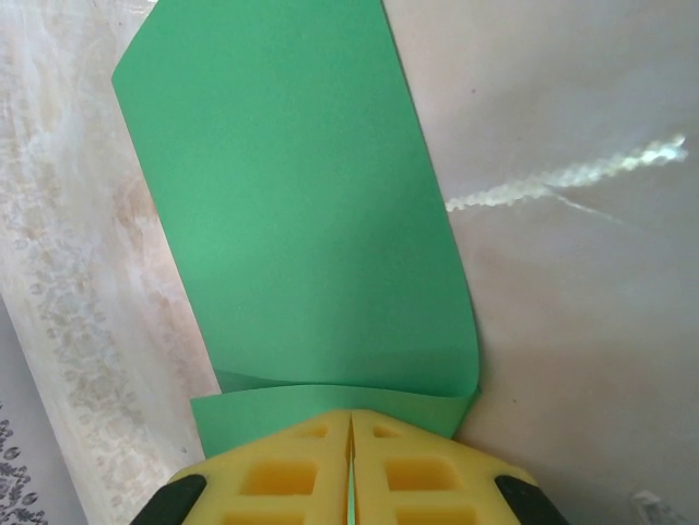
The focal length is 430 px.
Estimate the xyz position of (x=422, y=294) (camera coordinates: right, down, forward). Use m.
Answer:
(0.012, 0.005, 0.074)

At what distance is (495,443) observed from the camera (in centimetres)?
7.2

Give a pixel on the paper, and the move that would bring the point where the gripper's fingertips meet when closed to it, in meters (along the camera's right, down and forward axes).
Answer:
[296,219], offset (-0.012, -0.045, -0.002)

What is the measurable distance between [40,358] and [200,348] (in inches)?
14.08

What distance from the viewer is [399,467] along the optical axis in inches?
2.77

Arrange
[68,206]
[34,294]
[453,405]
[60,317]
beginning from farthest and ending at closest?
[34,294], [60,317], [68,206], [453,405]

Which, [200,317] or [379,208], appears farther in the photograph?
[200,317]

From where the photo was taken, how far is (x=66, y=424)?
1.339 feet

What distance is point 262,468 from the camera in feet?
0.229

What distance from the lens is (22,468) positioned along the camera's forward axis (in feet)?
1.643

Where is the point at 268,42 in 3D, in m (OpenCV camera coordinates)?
(-0.016, -0.043, 0.082)

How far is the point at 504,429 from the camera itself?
7.0 cm

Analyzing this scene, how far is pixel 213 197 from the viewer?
0.363 ft

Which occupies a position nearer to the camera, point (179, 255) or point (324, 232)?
point (324, 232)

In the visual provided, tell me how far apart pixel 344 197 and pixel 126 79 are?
9.1cm

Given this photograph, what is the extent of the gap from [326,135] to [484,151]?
0.031 m

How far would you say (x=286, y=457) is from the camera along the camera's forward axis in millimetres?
70

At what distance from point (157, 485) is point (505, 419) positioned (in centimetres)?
22.9
